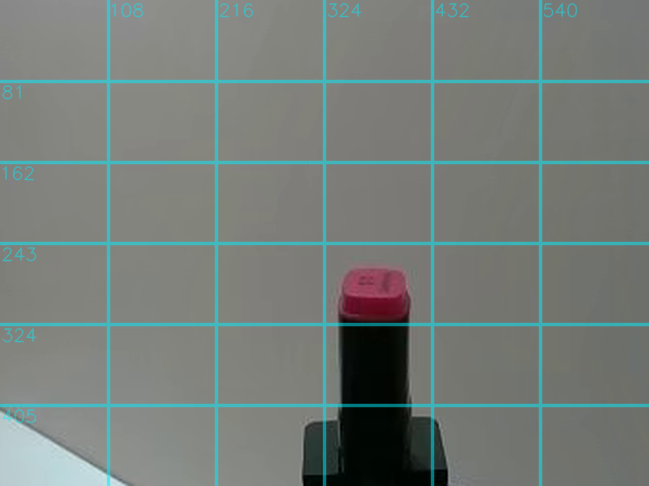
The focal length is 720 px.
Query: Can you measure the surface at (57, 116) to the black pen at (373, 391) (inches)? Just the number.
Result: 20.6
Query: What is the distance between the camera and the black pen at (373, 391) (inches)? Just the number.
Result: 5.3
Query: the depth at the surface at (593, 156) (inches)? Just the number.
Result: 11.8
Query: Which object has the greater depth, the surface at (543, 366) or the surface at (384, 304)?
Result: surface at (543, 366)
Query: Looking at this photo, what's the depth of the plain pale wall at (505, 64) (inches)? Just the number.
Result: 12.5
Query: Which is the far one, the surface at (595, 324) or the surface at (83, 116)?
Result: surface at (83, 116)
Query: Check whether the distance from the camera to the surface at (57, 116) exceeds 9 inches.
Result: yes
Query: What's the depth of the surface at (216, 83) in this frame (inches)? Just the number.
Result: 17.8
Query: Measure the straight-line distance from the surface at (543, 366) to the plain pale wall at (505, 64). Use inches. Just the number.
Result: 5.5
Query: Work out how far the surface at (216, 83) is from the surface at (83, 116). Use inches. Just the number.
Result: 6.4
